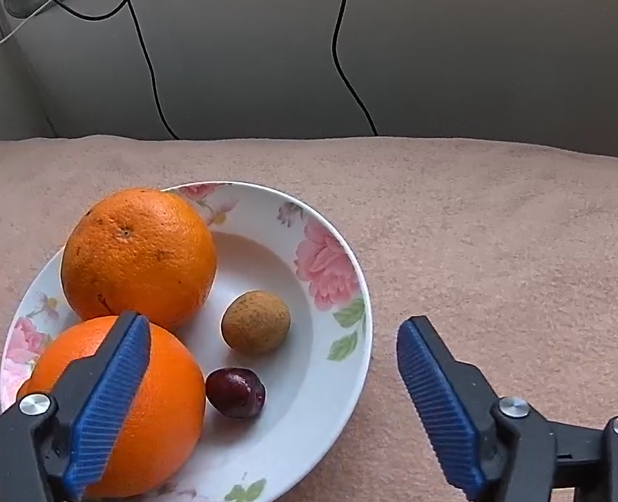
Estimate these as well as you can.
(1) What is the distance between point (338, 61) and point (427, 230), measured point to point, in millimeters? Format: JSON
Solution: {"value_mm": 226}
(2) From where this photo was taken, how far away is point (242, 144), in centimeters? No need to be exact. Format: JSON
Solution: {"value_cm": 30}
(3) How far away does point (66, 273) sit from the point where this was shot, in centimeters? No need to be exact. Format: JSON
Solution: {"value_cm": 17}
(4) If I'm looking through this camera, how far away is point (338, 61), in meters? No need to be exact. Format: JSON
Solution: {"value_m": 0.37}
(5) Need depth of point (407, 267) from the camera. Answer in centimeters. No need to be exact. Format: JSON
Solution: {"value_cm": 21}
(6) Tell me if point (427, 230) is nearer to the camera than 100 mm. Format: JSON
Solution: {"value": false}
